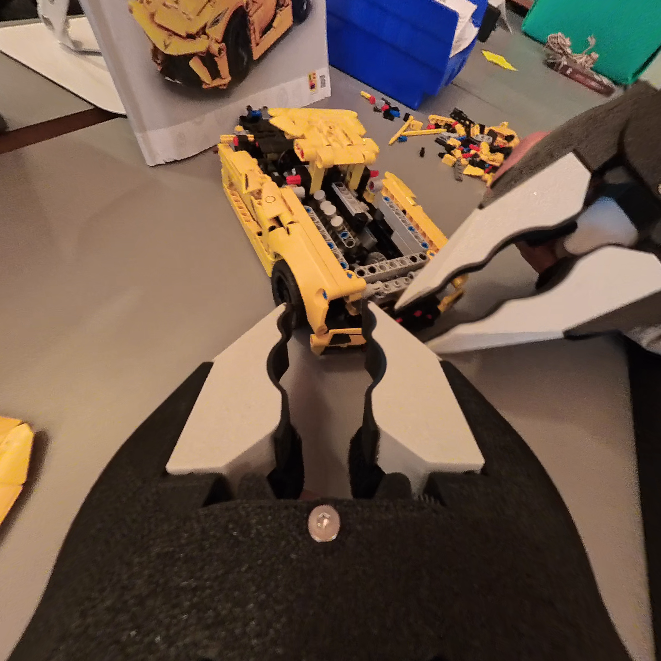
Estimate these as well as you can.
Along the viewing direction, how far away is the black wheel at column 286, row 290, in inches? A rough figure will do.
Around 7 inches
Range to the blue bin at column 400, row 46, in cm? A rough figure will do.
Around 36 centimetres
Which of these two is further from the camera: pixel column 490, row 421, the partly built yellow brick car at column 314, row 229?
The partly built yellow brick car at column 314, row 229
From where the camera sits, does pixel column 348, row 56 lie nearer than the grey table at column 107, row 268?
No
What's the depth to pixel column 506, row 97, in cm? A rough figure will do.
Around 55 centimetres
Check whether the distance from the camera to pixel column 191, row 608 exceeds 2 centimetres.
Yes
